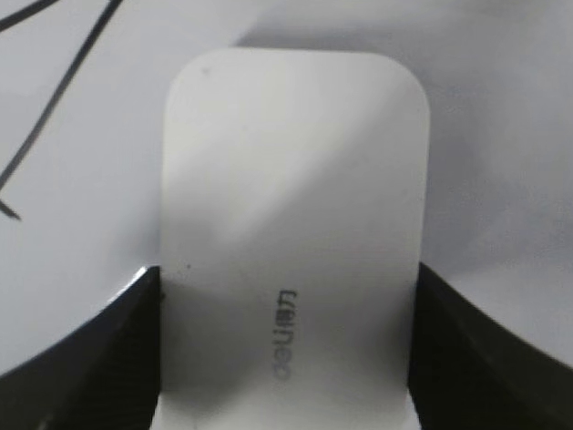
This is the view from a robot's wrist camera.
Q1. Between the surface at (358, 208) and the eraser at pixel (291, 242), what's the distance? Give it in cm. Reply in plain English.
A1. I'd say 1.8 cm.

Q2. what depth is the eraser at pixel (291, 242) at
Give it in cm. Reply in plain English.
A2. The depth is 10.5 cm.

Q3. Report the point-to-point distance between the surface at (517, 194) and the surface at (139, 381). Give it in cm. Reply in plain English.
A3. Somewhere around 13.1 cm.

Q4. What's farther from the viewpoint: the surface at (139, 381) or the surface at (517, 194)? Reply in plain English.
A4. Farther: the surface at (517, 194)

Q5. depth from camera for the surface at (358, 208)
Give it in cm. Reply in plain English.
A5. It's 10.5 cm away.

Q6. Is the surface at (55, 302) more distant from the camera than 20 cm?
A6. No

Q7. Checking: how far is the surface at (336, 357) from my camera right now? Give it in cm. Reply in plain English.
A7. Roughly 10.8 cm from the viewpoint.

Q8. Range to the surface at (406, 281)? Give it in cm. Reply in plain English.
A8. 10.5 cm or so.

